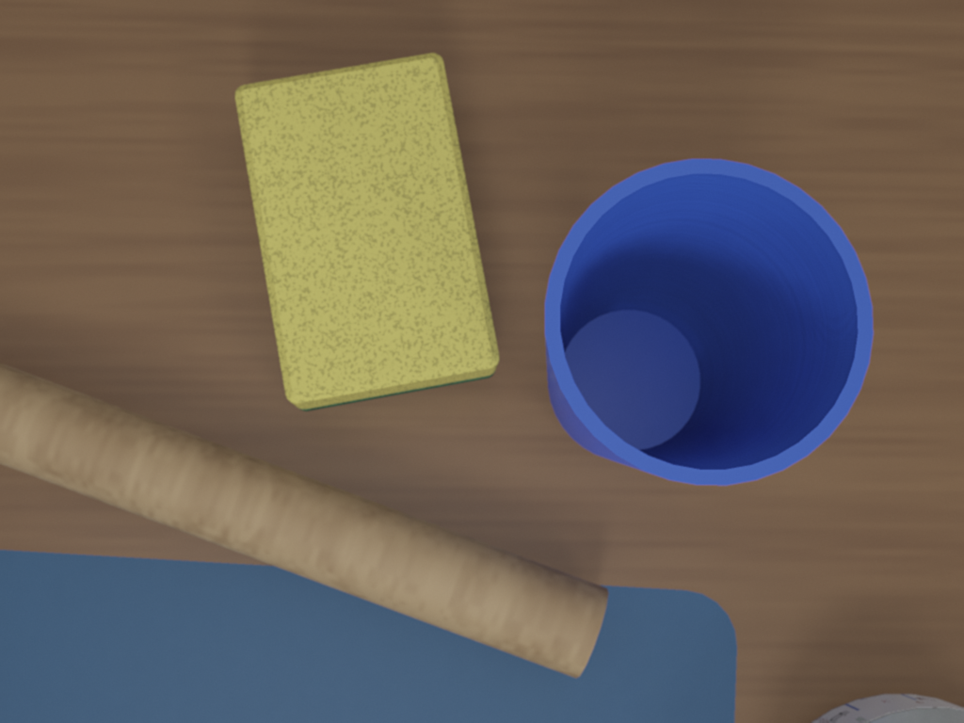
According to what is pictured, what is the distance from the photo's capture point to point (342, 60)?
0.376 m

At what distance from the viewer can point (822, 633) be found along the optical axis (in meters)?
0.360

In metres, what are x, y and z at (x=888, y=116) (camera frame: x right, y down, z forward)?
(0.119, -0.072, 0.379)

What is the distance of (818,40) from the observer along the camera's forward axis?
38.1 centimetres

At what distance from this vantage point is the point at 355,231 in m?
0.342

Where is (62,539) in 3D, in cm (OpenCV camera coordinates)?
(-11.5, 4.9, 35.7)

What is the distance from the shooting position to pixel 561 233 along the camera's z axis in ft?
1.220

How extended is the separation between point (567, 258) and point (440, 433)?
0.119 m

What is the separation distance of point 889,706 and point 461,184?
0.176m

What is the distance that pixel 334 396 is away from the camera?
339 mm

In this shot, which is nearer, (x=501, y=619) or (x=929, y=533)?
(x=501, y=619)

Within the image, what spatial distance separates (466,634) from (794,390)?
0.112 meters

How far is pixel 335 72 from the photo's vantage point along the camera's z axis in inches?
13.69

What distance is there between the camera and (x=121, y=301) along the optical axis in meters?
0.366

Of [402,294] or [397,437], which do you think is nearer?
[402,294]

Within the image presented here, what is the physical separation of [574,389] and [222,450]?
12.6 centimetres
